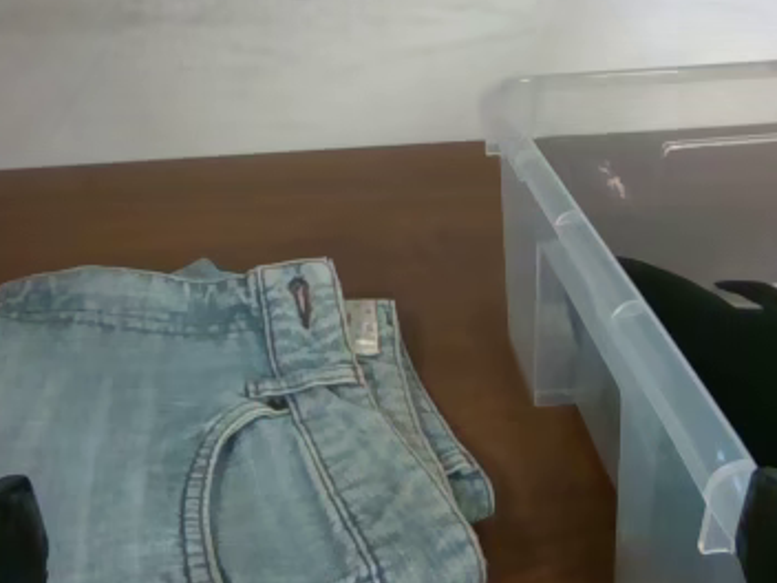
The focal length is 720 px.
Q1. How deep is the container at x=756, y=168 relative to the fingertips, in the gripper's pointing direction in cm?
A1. 28.9

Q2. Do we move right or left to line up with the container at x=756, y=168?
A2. right

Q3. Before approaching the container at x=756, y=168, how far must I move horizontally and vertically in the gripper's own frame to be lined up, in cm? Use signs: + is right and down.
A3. 18.9, 5.1

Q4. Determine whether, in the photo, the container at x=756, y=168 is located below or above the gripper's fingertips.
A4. above

